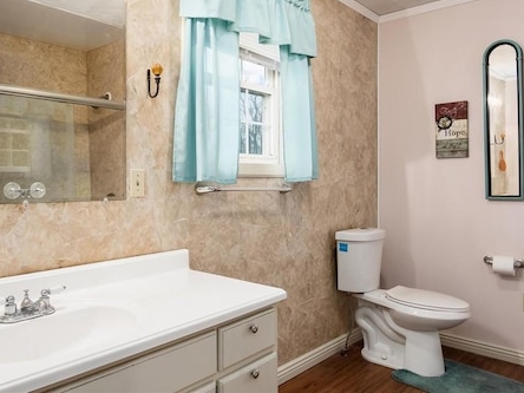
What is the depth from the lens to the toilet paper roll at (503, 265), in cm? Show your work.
Edge pixels: (491, 267), (515, 267)
Actual span across the line of sight ≈ 15.2 cm
Apparent span = 515 − 491 = 24 px
Focal length ≈ 430 px
Distance = focal length × actual span ÷ apparent span = 430 × 15.2 ÷ 24 = 272.3 cm
